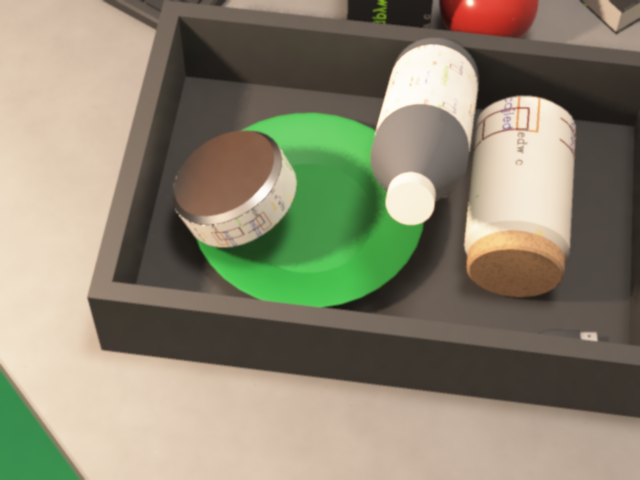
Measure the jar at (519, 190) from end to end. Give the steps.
Real size ≈ 14.4 cm
Endpoints: (514, 296), (524, 96)
Size in the image = √((524 − 514)² + (296 − 96)²) = 200 px
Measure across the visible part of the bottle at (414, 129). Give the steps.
Real size ≈ 6.3 cm
Endpoints: (378, 122), (470, 140)
Size in the image = √((470 − 378)² + (140 − 122)²) = 94 px
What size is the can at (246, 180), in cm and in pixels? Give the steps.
Real size ≈ 8.2 cm
Endpoints: (186, 223), (283, 154)
Size in the image = √((283 − 186)² + (223 − 154)²) = 119 px
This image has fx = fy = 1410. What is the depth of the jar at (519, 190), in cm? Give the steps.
Distance = focal length × real size / size in the image = 1410 × 14.4 / 200 = 101.5 cm
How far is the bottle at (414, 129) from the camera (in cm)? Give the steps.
Distance = focal length × real size / size in the image = 1410 × 6.3 / 94 = 94.5 cm
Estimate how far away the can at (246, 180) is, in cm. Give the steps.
Distance = focal length × real size / size in the image = 1410 × 8.2 / 119 = 97.2 cm
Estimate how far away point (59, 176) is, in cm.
106.6
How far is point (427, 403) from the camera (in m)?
0.967
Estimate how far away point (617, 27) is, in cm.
113.9
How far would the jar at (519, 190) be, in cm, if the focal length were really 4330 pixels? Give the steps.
Distance = focal length × real size / size in the image = 4330 × 14.4 / 200 = 311.8 cm
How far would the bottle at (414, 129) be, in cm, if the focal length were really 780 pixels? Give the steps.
Distance = focal length × real size / size in the image = 780 × 6.3 / 94 = 52.3 cm
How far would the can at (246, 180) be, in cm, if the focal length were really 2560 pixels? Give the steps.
Distance = focal length × real size / size in the image = 2560 × 8.2 / 119 = 176.4 cm
